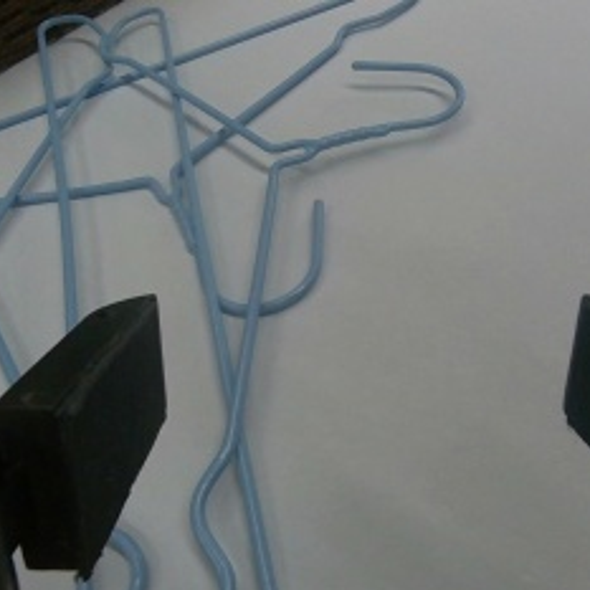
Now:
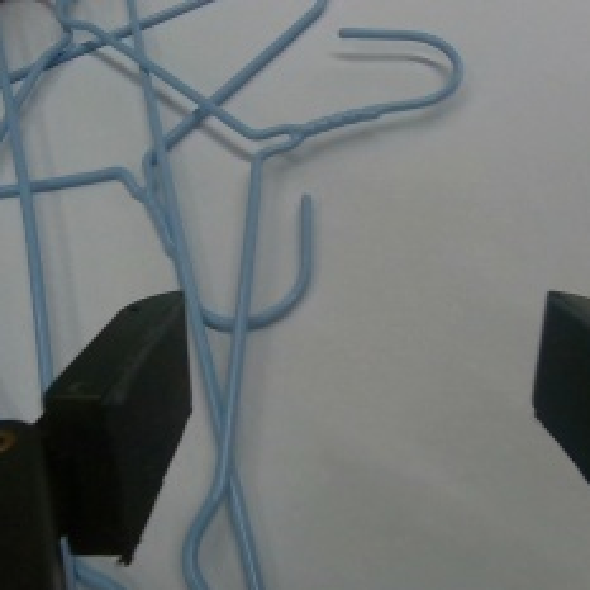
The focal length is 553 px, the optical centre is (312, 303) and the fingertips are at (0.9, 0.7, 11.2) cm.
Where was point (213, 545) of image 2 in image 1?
[220, 505]
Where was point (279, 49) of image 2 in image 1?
[298, 79]
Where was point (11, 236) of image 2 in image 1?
[48, 235]
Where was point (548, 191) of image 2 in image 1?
[544, 196]
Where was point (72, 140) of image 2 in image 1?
[107, 155]
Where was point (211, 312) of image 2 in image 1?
[227, 300]
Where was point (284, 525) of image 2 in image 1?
[287, 487]
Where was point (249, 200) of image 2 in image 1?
[265, 205]
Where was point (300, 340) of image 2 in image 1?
[309, 325]
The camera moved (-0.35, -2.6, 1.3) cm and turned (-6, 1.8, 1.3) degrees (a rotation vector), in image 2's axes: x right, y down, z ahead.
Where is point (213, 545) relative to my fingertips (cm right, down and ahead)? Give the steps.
Same point in image 1: (220, 505)
Lens distortion: small
Corrected for the turn = (220, 505) rotated by (6, -1.8, -1.3) degrees = (209, 445)
Shift in y = 445 - 545 = -100 px
Pixels from centre = 445 - 303 = 142 px
Depth = (focal length · move down - pixels from centre · move ahead) / shift = (553 · (-2.6) - 142 · 1.3) / (-100) = (-1437.8 - 184.6) / (-100) = -1622.4 / (-100) = 16.2 cm
Right of the camera = (x - centre x) · depth / focal length = (213 - 312) · 16.2 / 553 = -2.9 cm
Down from the camera = (y - centre y) · depth / focal length = (545 - 303) · 16.2 / 553 = 7.1 cm
Offset = (right, down, depth) - fingertips = (-2.9, 7.1, 16.2) - (0.9, 0.7, 11.2) = (-3.8, 6.4, 5.0) cm
Is that point where the fingertips would close? no
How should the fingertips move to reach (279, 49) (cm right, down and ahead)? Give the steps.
Same point in image 1: (298, 79)
Lens distortion: small
Corrected for the turn = (298, 79) rotated by (6, -1.8, -1.3) degrees = (273, 9)
Shift in y = 9 - 49 = -40 px
Pixels from centre = 9 - 303 = -294 px
Depth = (focal length · move down - pixels from centre · move ahead) / shift = (553 · (-2.6) - (-294) · 1.3) / (-40) = (-1437.8 - (-382.2)) / (-40) = -1055.6 / (-40) = 26.4 cm
Right of the camera = (x - centre x) · depth / focal length = (279 - 312) · 26.4 / 553 = -1.6 cm
Down from the camera = (y - centre y) · depth / focal length = (49 - 303) · 26.4 / 553 = -12.1 cm
Offset = (right, down, depth) - fingertips = (-1.6, -12.1, 26.4) - (0.9, 0.7, 11.2) = (-2.5, -12.8, 15.2) cm
Is that point where the fingertips would close? no
